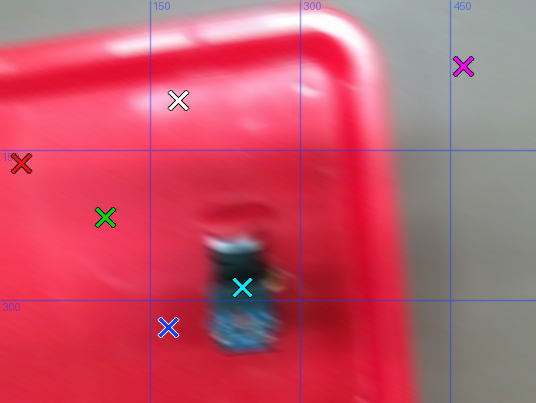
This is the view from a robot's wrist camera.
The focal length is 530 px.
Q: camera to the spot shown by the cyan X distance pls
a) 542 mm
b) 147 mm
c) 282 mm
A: c) 282 mm
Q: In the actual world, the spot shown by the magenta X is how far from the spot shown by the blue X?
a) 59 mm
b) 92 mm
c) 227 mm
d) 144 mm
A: c) 227 mm
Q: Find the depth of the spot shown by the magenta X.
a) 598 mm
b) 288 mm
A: b) 288 mm
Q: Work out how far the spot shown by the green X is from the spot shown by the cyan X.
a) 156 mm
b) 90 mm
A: b) 90 mm
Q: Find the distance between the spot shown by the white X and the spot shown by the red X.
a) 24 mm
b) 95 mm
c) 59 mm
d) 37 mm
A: b) 95 mm
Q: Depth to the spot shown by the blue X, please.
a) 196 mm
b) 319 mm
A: b) 319 mm
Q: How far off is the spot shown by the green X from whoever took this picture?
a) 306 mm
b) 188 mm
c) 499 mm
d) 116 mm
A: a) 306 mm
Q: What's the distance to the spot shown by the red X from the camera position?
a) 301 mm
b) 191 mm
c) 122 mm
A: a) 301 mm
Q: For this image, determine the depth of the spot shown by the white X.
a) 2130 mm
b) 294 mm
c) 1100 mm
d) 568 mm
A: b) 294 mm
